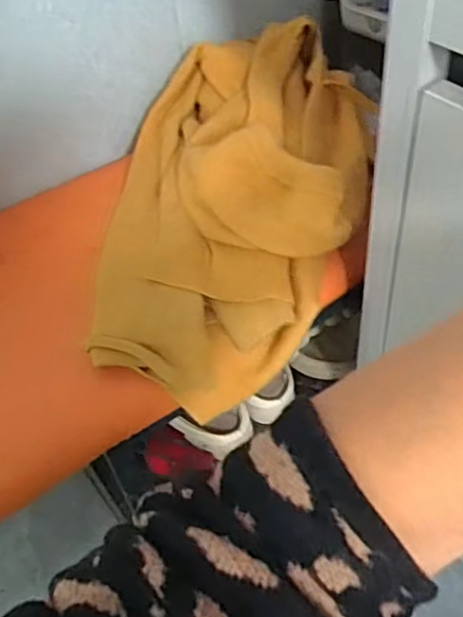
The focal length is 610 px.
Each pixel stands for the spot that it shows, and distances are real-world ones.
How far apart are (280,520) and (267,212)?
344mm

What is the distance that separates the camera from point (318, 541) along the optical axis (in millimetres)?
176

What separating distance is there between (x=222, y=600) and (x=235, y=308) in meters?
0.335

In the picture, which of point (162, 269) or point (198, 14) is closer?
point (162, 269)

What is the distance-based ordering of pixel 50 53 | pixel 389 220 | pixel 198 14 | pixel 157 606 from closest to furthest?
1. pixel 157 606
2. pixel 389 220
3. pixel 50 53
4. pixel 198 14

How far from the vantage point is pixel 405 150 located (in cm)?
39.0

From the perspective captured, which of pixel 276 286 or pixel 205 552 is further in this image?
pixel 276 286

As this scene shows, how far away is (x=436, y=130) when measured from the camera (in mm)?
361

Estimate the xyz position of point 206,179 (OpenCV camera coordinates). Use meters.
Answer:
(-0.020, -0.108, 0.502)

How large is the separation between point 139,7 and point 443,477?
0.589 metres

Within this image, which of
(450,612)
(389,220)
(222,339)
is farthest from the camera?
(450,612)

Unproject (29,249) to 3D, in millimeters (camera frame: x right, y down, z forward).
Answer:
(-187, -56, 571)

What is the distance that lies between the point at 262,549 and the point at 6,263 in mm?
453

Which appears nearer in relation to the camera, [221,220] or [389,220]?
[389,220]

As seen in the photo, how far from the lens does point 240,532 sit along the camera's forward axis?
6.97 inches

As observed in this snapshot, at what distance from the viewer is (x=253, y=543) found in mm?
175

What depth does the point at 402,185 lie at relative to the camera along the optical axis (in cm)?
41.0

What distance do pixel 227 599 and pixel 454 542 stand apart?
0.241 ft

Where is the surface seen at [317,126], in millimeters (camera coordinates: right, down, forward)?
(82, -174, 570)

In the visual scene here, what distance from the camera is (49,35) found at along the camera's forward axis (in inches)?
22.49

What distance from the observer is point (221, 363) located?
496 millimetres

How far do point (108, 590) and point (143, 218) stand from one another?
1.400 feet

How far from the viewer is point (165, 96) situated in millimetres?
647
